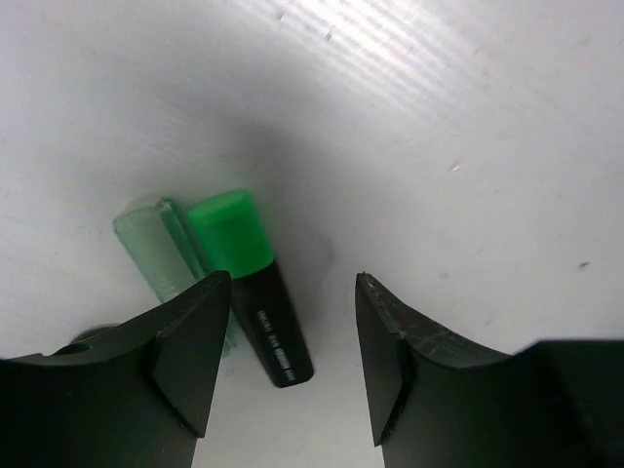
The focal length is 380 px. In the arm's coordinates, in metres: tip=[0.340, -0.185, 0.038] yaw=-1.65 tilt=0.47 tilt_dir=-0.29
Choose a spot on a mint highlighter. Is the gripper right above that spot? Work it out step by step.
Mint highlighter: at (156, 255)
Where the gripper would land: (287, 249)
Gap right in the picture: about -0.055 m
Gap up in the picture: about 0.004 m
Picture right, in the arm's axes = (cos(yaw), sin(yaw)) = (cos(-1.65), sin(-1.65)) = (-0.079, -0.997)
Picture up, in the arm's axes = (-sin(yaw), cos(yaw)) = (0.997, -0.079)
Move = gap right * picture right + gap up * picture up = -0.055 * (-0.079, -0.997) + 0.004 * (0.997, -0.079) = (0.008, 0.055) m
Target = tip + move = (0.340, -0.185) + (0.008, 0.055) = (0.348, -0.130) m
Distance to move = sqrt(0.008^2 + 0.055^2) = 0.056 m
Lined up (within 0.02 m)? 0.056 >= 0.02, so no
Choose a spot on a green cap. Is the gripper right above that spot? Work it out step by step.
Green cap: at (233, 234)
Where the gripper would land: (287, 249)
Gap right in the picture: about -0.021 m
Gap up in the picture: about 0.015 m
Picture right, in the arm's axes = (cos(yaw), sin(yaw)) = (cos(-1.65), sin(-1.65)) = (-0.079, -0.997)
Picture up, in the arm's axes = (-sin(yaw), cos(yaw)) = (0.997, -0.079)
Move = gap right * picture right + gap up * picture up = -0.021 * (-0.079, -0.997) + 0.015 * (0.997, -0.079) = (0.017, 0.020) m
Target = tip + move = (0.340, -0.185) + (0.017, 0.020) = (0.357, -0.165) m
Distance to move = sqrt(0.017^2 + 0.020^2) = 0.026 m
Lined up (within 0.02 m)? 0.026 >= 0.02, so no
